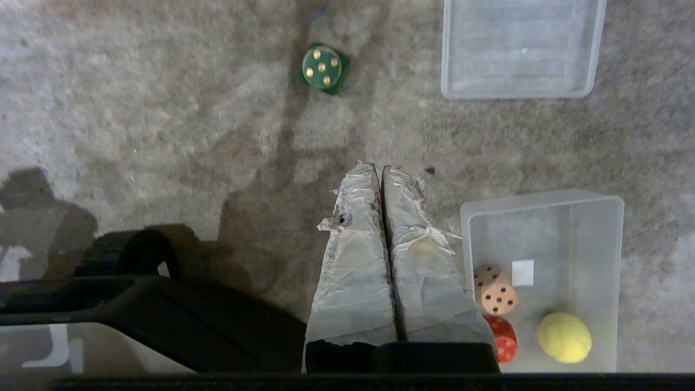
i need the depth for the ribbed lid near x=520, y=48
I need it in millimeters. About 427 mm.
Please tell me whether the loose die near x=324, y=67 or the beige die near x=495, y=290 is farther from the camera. The beige die.
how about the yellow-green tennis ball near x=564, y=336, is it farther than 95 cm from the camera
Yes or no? No.
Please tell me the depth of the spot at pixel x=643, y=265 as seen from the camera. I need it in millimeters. About 496 mm.
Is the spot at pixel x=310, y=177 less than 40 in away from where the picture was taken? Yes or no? Yes.
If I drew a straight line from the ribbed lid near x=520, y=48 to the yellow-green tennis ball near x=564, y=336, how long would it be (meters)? About 0.381 m.
